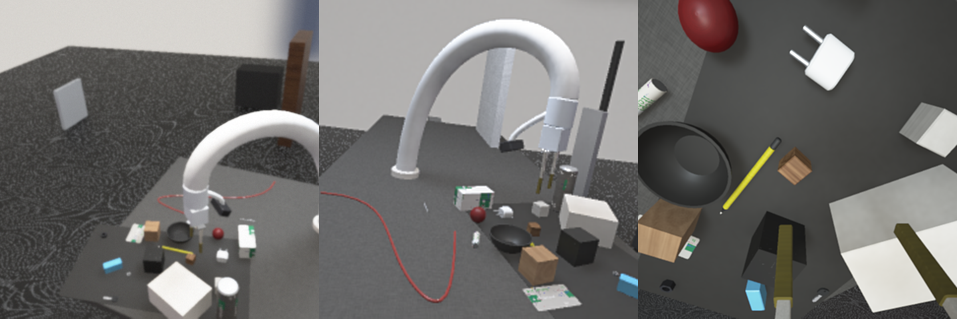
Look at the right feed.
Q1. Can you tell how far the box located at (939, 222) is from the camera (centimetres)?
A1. I'd say 15.6 centimetres.

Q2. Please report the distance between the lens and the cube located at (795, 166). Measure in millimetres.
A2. 180 millimetres.

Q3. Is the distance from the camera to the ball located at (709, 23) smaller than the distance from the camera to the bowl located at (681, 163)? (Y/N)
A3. Y.

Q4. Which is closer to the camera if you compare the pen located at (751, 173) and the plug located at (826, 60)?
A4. It looks like the plug is nearer.

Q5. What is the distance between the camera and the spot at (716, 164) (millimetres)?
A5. Somewhere near 202 millimetres.

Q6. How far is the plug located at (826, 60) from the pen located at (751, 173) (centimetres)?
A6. Around 13.3 centimetres, point to point.

